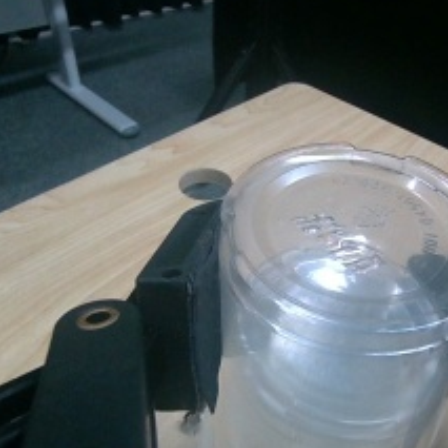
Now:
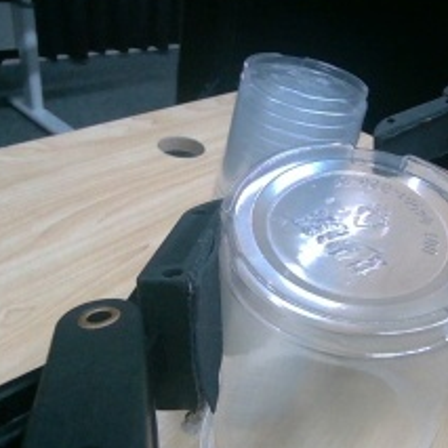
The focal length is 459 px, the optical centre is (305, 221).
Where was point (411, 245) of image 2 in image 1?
moved
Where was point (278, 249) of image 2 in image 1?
moved
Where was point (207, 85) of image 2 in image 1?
[243, 50]
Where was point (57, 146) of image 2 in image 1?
[67, 200]
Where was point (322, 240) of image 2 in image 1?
moved
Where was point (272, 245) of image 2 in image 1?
moved
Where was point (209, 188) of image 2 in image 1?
hidden
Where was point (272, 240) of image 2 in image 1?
moved
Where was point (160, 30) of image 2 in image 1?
out of view
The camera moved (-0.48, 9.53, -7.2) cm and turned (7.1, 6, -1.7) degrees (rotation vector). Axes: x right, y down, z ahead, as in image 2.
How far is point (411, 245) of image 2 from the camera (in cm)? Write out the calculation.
Match in image 1: it moved, so can't triangulate
Depth by eye ≈ 7.4 cm
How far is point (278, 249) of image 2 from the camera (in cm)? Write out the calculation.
Match in image 1: it moved, so can't triangulate
Depth by eye ≈ 7.2 cm
